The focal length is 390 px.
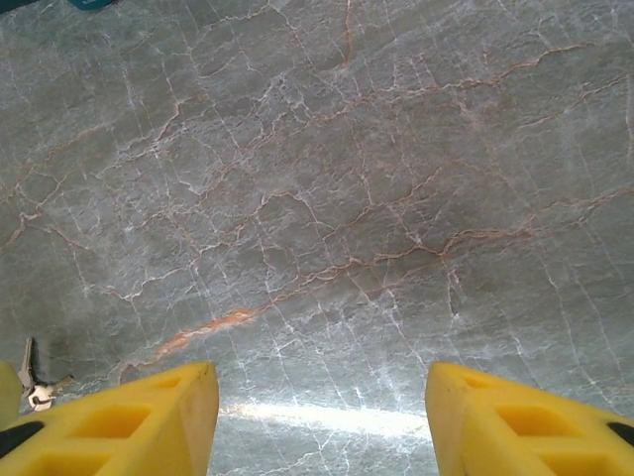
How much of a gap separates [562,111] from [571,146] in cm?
1.2

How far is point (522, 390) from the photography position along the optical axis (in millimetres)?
73

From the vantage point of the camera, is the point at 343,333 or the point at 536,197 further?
the point at 343,333

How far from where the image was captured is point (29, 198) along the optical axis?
0.645 ft

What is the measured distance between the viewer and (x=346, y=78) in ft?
0.490

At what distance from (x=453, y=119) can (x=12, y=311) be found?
0.769 feet

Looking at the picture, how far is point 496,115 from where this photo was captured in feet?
0.442

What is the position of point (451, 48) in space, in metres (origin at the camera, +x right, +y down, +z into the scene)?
(0.047, -0.067, 0.138)

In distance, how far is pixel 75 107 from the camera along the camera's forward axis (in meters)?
0.186

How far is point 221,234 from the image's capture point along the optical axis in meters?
0.166

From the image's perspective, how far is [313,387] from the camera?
6.17 inches

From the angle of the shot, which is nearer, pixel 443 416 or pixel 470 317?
pixel 443 416

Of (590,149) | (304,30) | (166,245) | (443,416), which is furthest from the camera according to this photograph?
(166,245)

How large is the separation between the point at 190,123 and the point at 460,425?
6.02 inches

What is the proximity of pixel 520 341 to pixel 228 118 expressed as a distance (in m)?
0.142

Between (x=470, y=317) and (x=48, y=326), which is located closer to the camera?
(x=470, y=317)

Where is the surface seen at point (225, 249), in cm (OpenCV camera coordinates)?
(-4.1, 0.6, 16.6)

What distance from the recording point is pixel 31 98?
0.194 metres

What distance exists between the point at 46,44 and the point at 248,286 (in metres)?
0.159

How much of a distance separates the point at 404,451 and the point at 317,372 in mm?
44

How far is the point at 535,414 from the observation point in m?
0.068

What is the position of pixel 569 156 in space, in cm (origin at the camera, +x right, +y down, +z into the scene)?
(8.3, -2.6, 12.9)

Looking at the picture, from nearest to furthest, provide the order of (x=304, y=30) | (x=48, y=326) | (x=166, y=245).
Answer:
(x=304, y=30)
(x=166, y=245)
(x=48, y=326)
